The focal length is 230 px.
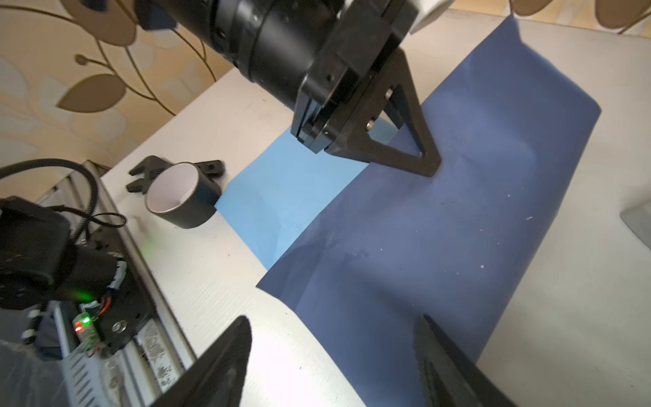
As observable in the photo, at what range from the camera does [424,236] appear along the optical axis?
153mm

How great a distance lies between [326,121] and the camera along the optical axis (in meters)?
0.140

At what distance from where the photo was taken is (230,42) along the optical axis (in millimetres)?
130

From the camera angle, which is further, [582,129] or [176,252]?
[176,252]

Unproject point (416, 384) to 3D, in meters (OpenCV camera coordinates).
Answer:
(0.047, 0.098, 0.127)

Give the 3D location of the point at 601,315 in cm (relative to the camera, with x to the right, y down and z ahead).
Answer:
(24.0, 9.8, 20.2)

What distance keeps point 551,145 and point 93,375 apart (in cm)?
50.1

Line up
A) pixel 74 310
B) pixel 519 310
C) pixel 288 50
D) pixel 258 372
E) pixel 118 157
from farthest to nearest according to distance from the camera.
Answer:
1. pixel 118 157
2. pixel 74 310
3. pixel 258 372
4. pixel 519 310
5. pixel 288 50

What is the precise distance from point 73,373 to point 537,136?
0.525 metres

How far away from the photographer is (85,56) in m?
0.419

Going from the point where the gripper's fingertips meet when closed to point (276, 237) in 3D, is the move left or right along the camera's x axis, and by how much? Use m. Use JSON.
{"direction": "left", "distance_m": 0.074}

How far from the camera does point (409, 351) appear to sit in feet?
0.436

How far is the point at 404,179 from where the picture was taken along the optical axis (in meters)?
0.160

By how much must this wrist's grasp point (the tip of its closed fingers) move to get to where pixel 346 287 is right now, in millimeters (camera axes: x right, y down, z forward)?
(10, 4, 53)

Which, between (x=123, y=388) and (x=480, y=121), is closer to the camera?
(x=480, y=121)

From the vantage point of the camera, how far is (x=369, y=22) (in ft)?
0.340

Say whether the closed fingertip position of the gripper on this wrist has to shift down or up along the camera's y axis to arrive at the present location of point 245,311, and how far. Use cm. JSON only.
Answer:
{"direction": "down", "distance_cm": 7.7}

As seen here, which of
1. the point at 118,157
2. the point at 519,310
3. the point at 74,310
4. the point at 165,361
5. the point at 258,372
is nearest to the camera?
the point at 519,310

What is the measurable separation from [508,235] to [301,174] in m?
0.263

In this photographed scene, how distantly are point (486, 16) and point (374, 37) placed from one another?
50.4 cm

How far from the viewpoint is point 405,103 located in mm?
148

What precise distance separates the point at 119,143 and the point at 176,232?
33.7cm

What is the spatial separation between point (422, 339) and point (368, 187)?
0.096m

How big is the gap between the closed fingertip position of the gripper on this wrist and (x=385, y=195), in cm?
9.2

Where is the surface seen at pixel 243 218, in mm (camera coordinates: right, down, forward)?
(-127, 28, 325)

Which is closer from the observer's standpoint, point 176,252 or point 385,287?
point 385,287

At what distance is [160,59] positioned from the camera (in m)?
0.498
